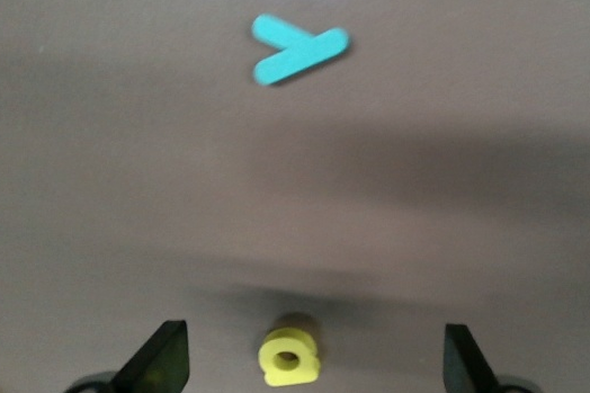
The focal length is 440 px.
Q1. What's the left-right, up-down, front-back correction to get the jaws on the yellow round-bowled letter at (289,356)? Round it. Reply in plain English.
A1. Should be 2 cm left, 3 cm down and 3 cm forward.

